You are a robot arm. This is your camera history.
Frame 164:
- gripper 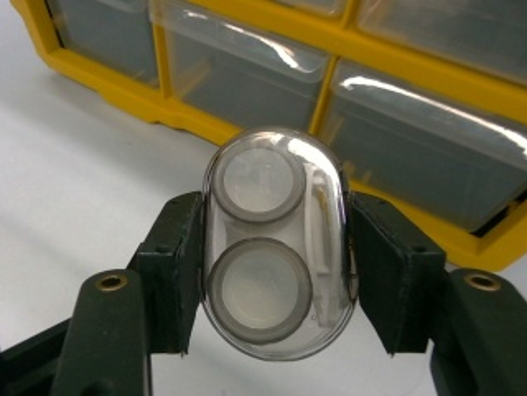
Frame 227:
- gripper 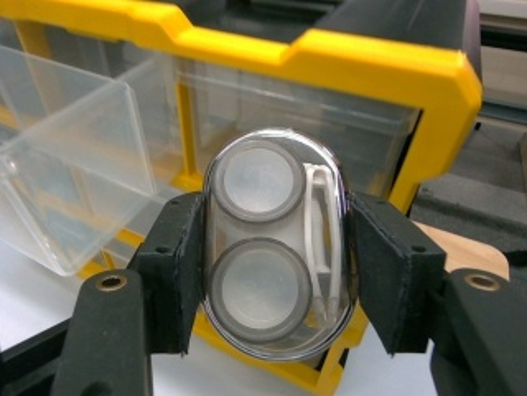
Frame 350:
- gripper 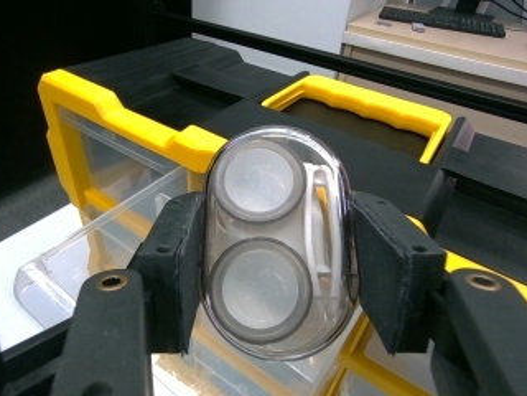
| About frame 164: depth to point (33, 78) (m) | 0.311 |
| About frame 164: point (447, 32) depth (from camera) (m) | 0.156 |
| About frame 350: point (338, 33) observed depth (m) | 1.231 |
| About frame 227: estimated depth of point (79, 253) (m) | 0.178 |
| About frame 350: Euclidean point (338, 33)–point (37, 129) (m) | 1.191 |
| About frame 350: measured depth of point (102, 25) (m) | 1.364 |
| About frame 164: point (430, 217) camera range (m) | 0.228 |
